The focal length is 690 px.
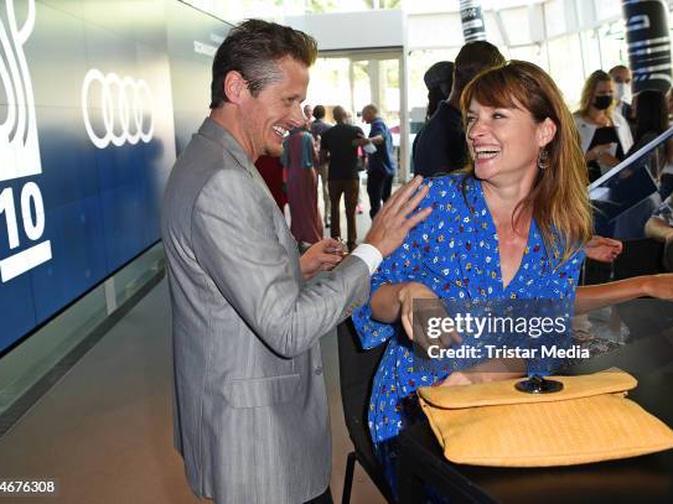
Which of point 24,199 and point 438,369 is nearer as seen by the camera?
point 438,369

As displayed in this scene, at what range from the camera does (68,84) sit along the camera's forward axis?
448 cm

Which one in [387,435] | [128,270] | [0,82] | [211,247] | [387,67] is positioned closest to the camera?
[211,247]

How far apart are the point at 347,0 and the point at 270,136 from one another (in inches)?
552

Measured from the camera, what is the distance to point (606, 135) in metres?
5.29

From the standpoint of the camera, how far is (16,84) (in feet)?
12.2

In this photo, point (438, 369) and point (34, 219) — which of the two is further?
point (34, 219)

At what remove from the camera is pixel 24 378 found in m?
4.25

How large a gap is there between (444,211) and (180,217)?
69 cm

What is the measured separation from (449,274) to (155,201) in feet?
17.6

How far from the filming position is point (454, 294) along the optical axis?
166 cm

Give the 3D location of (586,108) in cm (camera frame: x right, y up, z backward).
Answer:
(199, 114, -541)

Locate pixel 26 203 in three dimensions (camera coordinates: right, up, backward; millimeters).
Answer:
(-1689, 264, -3757)

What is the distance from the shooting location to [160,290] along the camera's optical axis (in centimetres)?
673

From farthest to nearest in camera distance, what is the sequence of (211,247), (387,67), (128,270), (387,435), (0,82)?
(387,67) > (128,270) > (0,82) > (387,435) > (211,247)

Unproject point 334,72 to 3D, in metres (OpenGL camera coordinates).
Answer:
(-0.05, 3.77, -14.39)

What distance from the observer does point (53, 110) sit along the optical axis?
4216mm

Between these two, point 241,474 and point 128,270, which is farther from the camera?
point 128,270

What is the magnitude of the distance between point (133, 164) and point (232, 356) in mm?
4814

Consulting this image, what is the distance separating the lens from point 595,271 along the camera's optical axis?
2.62m

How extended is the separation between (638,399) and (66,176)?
13.0 feet

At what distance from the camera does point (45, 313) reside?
159 inches

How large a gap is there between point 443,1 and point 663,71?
1127 cm
